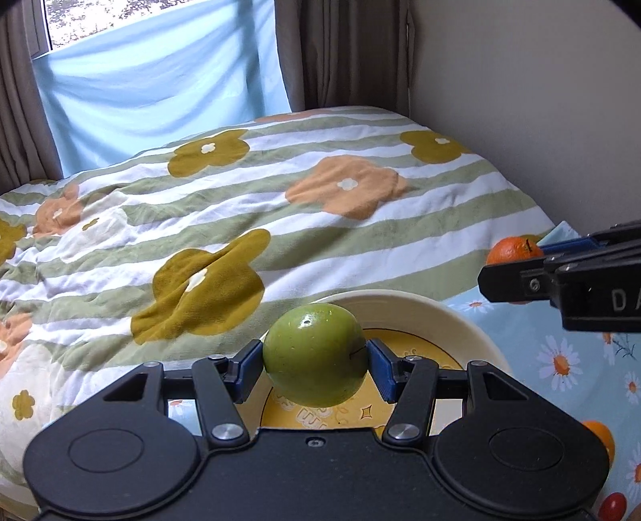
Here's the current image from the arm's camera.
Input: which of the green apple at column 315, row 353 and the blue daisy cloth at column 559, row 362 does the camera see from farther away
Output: The blue daisy cloth is the more distant one.
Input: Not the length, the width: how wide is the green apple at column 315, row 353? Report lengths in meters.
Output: About 0.047 m.
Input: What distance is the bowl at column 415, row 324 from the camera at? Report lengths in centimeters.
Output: About 22.3 cm.
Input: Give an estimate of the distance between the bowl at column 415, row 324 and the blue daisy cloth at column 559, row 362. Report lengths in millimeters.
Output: I'd say 161 mm.
